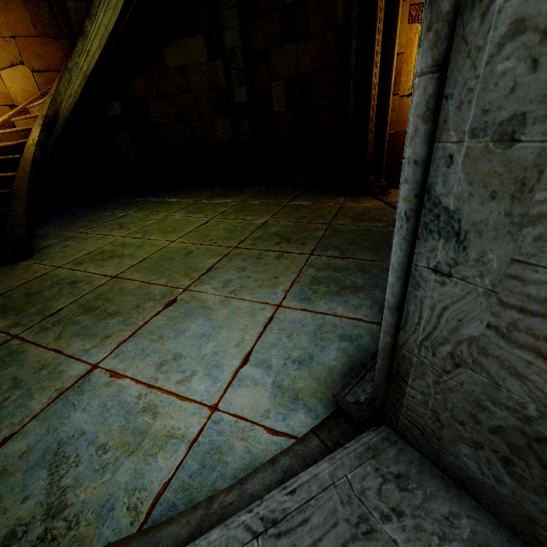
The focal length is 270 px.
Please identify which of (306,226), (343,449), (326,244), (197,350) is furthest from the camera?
(306,226)

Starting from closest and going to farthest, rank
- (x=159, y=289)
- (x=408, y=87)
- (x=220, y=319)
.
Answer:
1. (x=220, y=319)
2. (x=159, y=289)
3. (x=408, y=87)

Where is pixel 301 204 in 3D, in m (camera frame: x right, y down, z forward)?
(0.55, -1.37, 5.45)

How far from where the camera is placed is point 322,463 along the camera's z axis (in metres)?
1.20

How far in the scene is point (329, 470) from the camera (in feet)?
3.78

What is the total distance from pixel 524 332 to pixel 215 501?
4.69 feet

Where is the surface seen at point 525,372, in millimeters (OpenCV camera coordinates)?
(667, 262, 725)

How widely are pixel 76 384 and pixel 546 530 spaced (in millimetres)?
2573

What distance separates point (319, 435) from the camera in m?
1.51

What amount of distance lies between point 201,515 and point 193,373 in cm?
88

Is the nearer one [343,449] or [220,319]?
[343,449]

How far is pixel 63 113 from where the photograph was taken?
491cm

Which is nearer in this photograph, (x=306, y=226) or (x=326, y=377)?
(x=326, y=377)

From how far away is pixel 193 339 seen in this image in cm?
232

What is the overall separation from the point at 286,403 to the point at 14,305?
332 centimetres

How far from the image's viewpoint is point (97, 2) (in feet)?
14.8

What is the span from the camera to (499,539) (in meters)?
0.93

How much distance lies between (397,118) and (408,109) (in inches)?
8.9

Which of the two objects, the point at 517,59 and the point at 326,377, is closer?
the point at 517,59

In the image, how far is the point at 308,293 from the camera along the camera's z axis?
108 inches

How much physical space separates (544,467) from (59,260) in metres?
5.22

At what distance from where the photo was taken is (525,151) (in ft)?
1.88

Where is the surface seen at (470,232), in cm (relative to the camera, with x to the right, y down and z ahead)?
(51, -11, 71)
